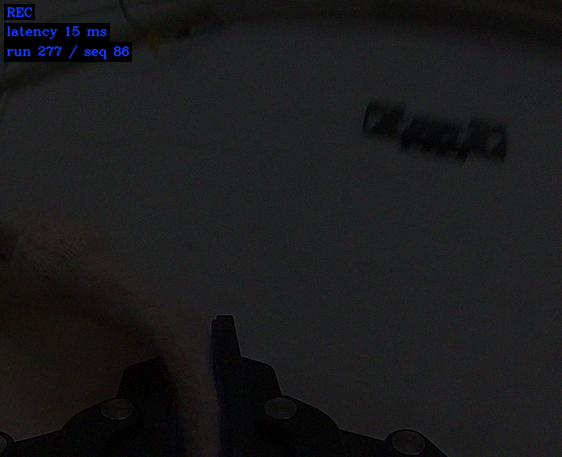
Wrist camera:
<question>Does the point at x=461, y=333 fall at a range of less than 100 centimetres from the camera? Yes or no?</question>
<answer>yes</answer>
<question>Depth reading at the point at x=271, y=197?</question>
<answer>69.7 centimetres</answer>
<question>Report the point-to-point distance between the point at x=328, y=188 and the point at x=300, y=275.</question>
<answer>14.5 centimetres</answer>
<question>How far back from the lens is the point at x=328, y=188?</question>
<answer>66.8 centimetres</answer>
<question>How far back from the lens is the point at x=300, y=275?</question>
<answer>65.7 centimetres</answer>
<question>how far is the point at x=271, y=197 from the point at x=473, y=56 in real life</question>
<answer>43.9 centimetres</answer>
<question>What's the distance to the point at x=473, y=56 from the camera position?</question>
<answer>62.4 centimetres</answer>
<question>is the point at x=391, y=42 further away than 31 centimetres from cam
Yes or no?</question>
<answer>yes</answer>
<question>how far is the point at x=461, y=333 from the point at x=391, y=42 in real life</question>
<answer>49.6 centimetres</answer>
